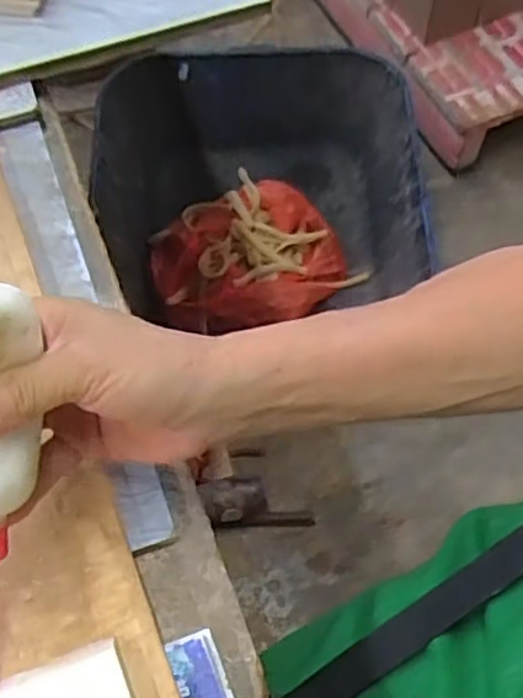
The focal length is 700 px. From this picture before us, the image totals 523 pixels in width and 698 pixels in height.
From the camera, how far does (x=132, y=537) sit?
0.351 m

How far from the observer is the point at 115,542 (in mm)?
340

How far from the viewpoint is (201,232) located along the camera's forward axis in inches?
48.55

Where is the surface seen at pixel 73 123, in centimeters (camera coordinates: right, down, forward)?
(-36.6, -42.5, 155.1)

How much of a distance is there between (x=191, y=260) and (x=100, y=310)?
0.920 metres

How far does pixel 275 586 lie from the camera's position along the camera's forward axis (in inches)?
38.93

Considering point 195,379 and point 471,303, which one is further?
point 471,303

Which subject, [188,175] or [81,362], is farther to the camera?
[188,175]

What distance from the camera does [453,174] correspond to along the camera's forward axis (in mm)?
1417

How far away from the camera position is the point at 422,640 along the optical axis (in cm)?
36.4

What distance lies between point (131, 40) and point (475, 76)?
3.412 ft

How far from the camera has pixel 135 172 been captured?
1394 millimetres

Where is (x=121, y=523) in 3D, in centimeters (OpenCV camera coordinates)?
(-7.0, 8.8, 34.6)

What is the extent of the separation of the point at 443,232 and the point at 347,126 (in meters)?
0.261

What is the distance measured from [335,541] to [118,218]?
65.9 cm

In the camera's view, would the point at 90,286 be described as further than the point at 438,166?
No

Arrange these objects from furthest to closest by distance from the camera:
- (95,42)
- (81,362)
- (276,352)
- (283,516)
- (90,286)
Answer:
(283,516), (95,42), (90,286), (276,352), (81,362)

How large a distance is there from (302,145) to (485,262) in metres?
1.117

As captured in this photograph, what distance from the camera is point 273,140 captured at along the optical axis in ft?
4.661

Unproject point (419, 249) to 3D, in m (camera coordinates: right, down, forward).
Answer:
(0.247, -0.146, 1.125)

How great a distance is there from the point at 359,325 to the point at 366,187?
42.48 inches

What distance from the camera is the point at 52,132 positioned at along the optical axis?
0.520 meters

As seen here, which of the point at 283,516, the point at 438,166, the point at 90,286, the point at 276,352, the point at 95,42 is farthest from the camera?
the point at 438,166
